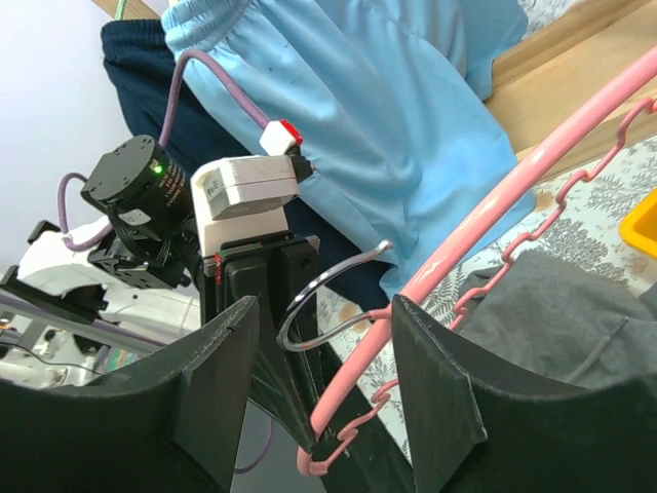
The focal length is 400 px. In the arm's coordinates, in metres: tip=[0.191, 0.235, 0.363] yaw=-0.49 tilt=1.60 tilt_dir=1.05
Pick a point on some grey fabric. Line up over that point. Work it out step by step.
Grey fabric: at (559, 320)
Where the gripper would land: (617, 479)
Error right in the picture ≈ 0.026 m (as if seen from straight overhead; perspective puts the point's pixel left of the landing spot)
Error up in the picture ≈ 0.104 m
Picture right, in the arm's axes = (cos(yaw), sin(yaw)) = (cos(-0.49), sin(-0.49)) = (0.882, -0.471)
Picture up, in the arm's axes = (-sin(yaw), cos(yaw)) = (0.471, 0.882)
Move = error right × picture right + error up × picture up = 0.026 × (0.882, -0.471) + 0.104 × (0.471, 0.882) = (0.072, 0.079) m
Target = tip + move = (0.191, 0.235) + (0.072, 0.079) = (0.263, 0.314) m
Length of the move = √(0.072² + 0.079²) = 0.107 m
Lined up to begin with (within 0.02 m)? 0.107 ≥ 0.02, so no
